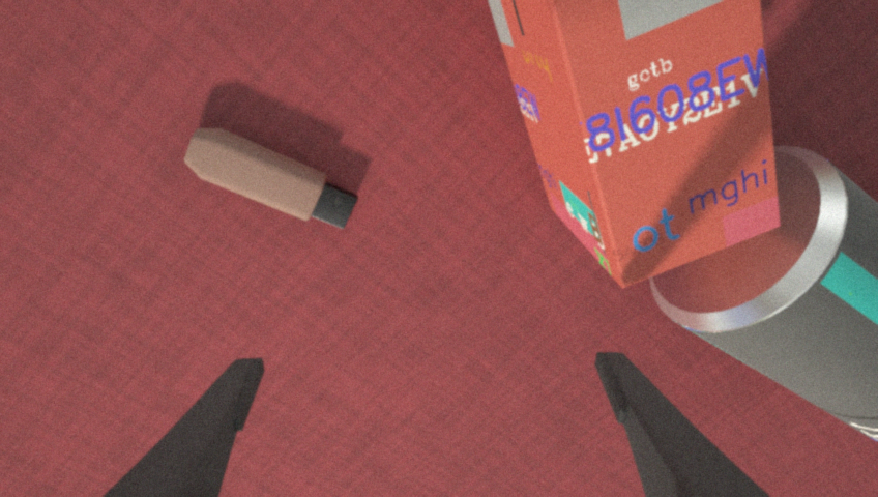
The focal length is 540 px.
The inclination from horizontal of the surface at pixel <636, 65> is 0°.
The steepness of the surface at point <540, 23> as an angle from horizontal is 90°.
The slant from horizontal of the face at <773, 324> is 26°.
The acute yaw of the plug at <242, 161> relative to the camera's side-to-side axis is 28°.
